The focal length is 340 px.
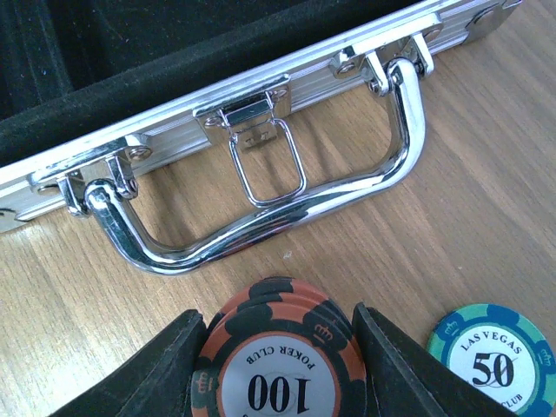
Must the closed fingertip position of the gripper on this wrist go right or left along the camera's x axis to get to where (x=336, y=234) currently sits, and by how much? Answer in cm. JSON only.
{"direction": "right", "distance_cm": 1.9}

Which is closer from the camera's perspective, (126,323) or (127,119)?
(127,119)

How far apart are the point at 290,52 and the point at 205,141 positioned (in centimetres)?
4.1

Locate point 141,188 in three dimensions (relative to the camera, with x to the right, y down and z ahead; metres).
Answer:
(-0.051, -0.008, 0.124)

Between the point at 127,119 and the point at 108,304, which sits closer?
the point at 127,119

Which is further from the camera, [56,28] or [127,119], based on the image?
[56,28]

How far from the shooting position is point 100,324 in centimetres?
11.5

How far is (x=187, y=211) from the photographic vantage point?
0.398 ft

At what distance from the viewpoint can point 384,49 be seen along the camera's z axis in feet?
0.322

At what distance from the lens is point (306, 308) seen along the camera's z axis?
0.080 m

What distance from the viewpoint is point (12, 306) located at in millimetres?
118

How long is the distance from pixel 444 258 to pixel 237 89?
87 millimetres

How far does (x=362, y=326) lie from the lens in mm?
86

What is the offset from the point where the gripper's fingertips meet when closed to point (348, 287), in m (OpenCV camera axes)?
(0.023, -0.007, 0.019)

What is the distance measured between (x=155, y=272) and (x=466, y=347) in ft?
0.331

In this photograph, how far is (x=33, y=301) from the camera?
118mm

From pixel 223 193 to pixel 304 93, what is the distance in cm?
4.4

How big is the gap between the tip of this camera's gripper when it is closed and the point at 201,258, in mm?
33

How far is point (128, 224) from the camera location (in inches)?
3.91

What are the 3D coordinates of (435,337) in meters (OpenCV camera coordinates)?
(0.050, 0.041, 0.108)

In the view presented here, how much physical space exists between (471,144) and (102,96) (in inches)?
4.75

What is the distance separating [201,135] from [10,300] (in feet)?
0.292

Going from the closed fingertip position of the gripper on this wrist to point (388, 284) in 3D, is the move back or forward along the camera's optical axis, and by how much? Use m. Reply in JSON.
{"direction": "forward", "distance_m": 0.019}

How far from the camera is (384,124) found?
12.5 cm

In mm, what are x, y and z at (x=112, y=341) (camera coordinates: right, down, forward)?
(-57, 45, 114)
